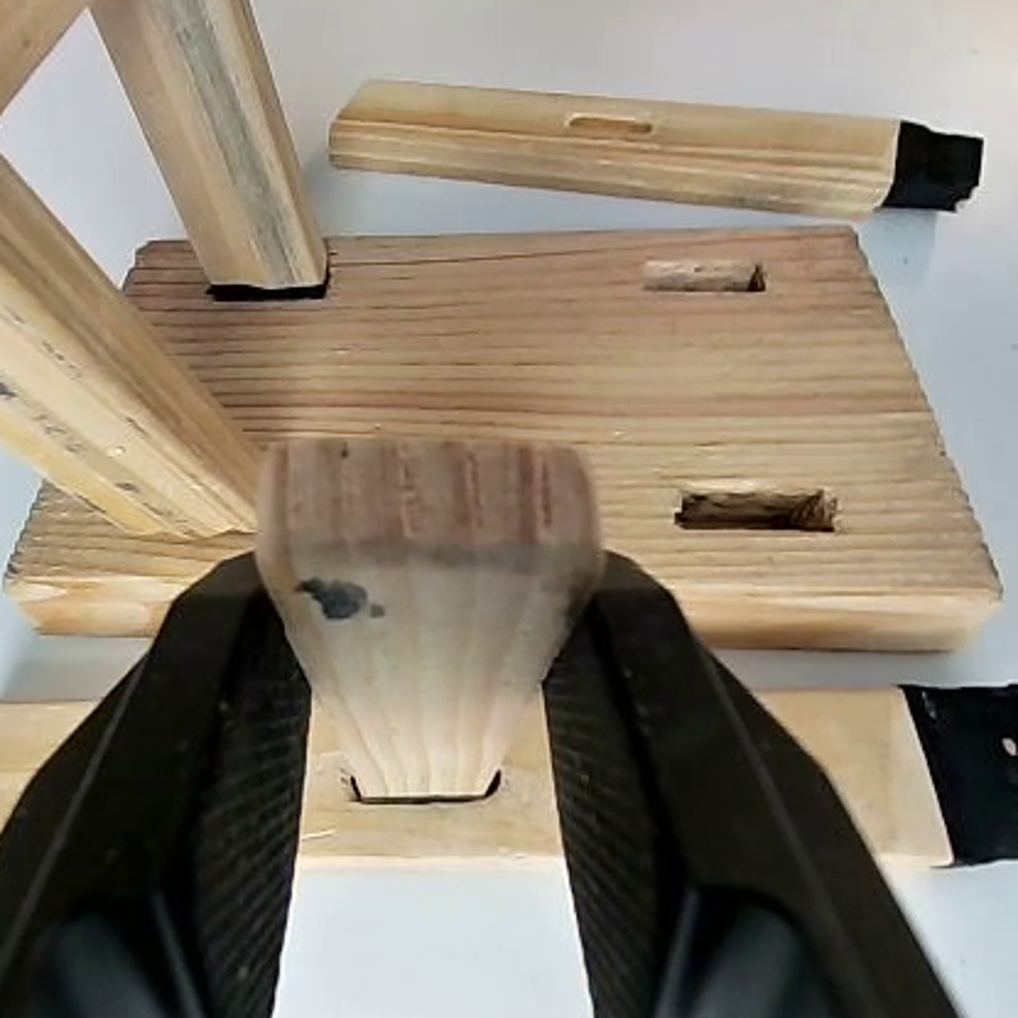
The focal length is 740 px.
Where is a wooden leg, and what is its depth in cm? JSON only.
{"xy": [175, 20], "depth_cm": 16.4}
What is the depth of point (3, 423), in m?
0.123
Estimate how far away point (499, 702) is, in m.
0.093
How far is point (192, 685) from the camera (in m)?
0.066
